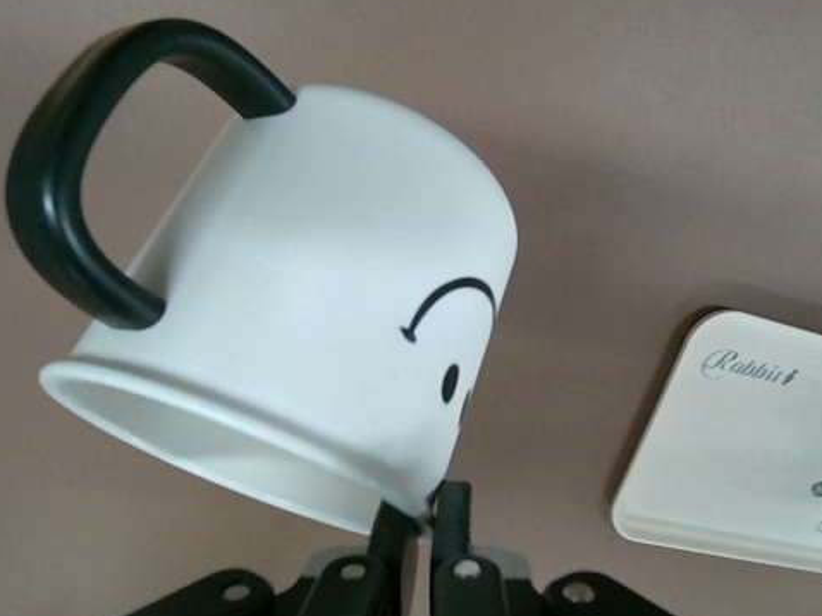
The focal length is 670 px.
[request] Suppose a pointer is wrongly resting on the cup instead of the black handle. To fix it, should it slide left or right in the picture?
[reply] Left
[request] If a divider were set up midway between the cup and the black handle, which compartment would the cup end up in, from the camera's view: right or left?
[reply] Right
